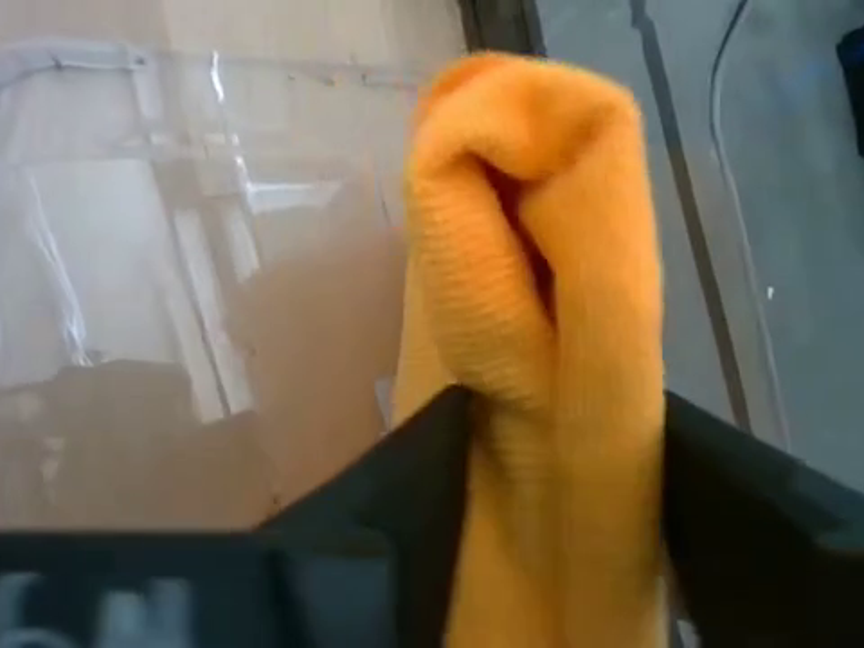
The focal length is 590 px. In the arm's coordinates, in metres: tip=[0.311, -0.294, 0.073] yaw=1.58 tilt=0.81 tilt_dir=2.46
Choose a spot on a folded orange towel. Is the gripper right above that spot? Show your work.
Folded orange towel: pixel (533, 270)
Where the gripper would land: (369, 437)
Gap right in the picture ≈ -0.019 m, after correcting for the viewing angle (in raw pixels, the point is right of the landing spot)
Gap up in the picture ≈ 0.021 m
Picture right, in the arm's axes = (cos(yaw), sin(yaw)) = (cos(1.58), sin(1.58)) = (-0.009, 1.000)
Picture up, in the arm's axes = (-sin(yaw), cos(yaw)) = (-1.000, -0.009)
Move = gap right × picture right + gap up × picture up = -0.019 × (-0.009, 1.000) + 0.021 × (-1.000, -0.009) = (-0.021, -0.019) m
Goal = tip + move = (0.311, -0.294) + (-0.021, -0.019) = (0.290, -0.313) m
Length of the move = √((-0.021)² + (-0.019)²) = 0.028 m
Lined up (within 0.02 m)? 0.028 ≥ 0.02, so no
